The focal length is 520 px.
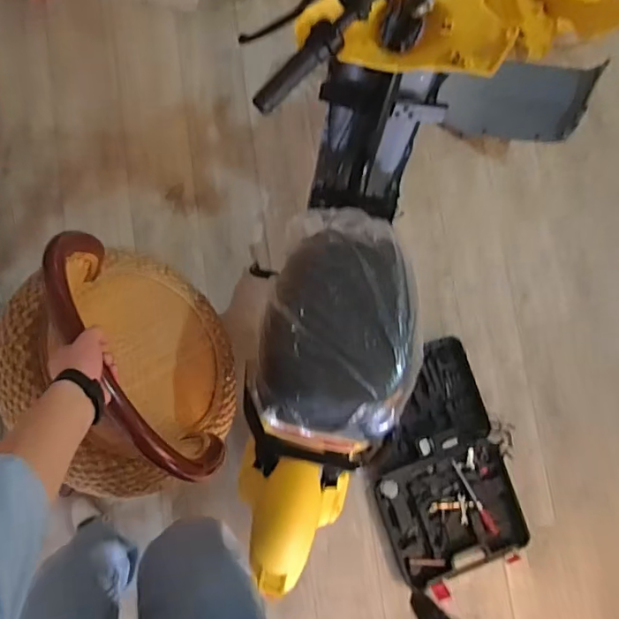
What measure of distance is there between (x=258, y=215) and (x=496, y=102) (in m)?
0.850

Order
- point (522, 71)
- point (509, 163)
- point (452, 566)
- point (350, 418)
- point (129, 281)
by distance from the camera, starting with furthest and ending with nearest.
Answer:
point (509, 163)
point (522, 71)
point (452, 566)
point (129, 281)
point (350, 418)

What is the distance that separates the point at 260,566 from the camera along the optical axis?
1156mm

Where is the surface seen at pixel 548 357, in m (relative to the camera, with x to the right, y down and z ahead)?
(0.773, 0.166, 1.885)

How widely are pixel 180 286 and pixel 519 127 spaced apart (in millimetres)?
1289

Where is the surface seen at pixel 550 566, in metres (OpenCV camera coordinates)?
(0.720, 0.793, 1.694)

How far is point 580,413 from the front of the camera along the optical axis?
1876mm

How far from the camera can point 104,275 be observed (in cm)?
97.4

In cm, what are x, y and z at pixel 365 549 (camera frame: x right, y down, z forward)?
(15.1, 70.3, 153.0)

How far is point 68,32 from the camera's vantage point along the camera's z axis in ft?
5.024

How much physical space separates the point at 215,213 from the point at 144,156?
0.272 metres

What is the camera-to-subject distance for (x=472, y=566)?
1614mm

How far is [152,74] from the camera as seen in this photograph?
62.19 inches

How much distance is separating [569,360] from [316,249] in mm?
1344

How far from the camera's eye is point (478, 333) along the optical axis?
1.821 metres

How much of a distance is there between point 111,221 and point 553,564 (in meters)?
1.699

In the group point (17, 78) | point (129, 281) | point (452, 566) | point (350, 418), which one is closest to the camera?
point (350, 418)

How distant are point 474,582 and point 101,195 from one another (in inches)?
62.88

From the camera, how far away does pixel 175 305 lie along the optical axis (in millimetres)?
1050

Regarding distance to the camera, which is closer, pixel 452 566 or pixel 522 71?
pixel 452 566

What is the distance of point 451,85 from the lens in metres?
1.872

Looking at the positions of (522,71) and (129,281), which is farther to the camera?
(522,71)

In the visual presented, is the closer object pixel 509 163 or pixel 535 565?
pixel 535 565
